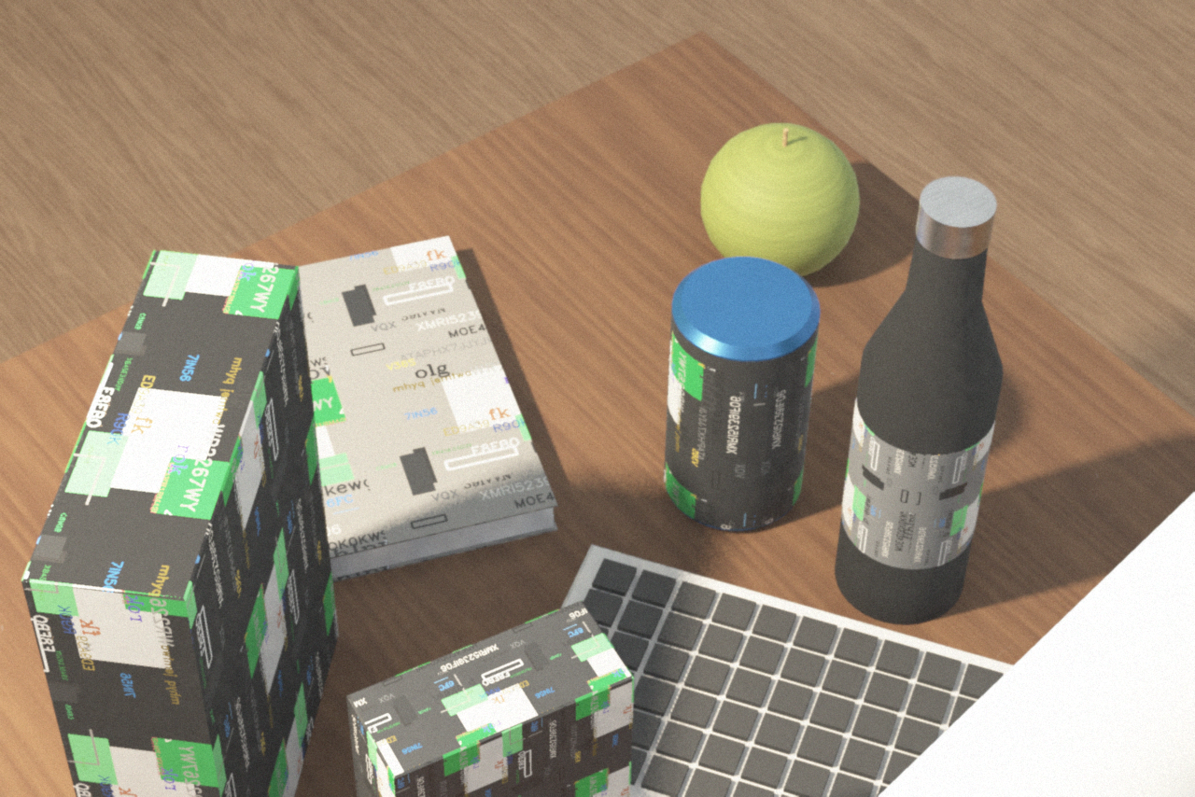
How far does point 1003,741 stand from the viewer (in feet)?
1.473

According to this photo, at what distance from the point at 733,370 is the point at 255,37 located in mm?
1758

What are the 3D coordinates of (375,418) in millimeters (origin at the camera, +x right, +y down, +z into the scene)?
(-107, 10, 1159)

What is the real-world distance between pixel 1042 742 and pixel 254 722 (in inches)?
21.29

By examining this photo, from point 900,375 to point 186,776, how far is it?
33.3 centimetres

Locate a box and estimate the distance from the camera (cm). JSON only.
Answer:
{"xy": [191, 546], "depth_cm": 82.5}

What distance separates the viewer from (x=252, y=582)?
2.973 ft

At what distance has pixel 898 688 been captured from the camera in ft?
3.453

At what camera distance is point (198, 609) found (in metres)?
0.829

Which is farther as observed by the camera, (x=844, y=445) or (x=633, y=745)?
(x=844, y=445)

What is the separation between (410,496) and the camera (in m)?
1.125

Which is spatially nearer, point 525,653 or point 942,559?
point 525,653

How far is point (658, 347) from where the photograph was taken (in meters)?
1.220

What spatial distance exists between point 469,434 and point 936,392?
0.257 metres

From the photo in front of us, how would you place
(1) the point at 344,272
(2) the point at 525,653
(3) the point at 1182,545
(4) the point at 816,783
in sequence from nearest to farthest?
1. (3) the point at 1182,545
2. (2) the point at 525,653
3. (4) the point at 816,783
4. (1) the point at 344,272

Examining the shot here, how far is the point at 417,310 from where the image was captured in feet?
3.973

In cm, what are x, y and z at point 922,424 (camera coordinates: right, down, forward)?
(13.5, 1.1, 100.2)

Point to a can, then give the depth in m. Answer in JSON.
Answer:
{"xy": [739, 391], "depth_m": 1.063}

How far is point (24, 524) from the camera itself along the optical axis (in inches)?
44.66
